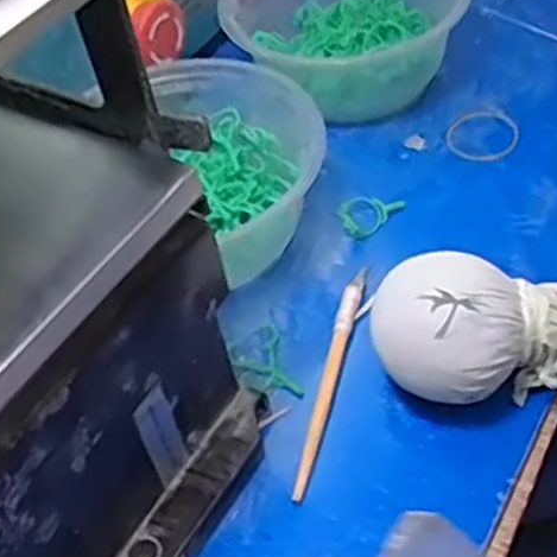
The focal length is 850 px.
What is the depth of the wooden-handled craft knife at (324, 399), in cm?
36.3
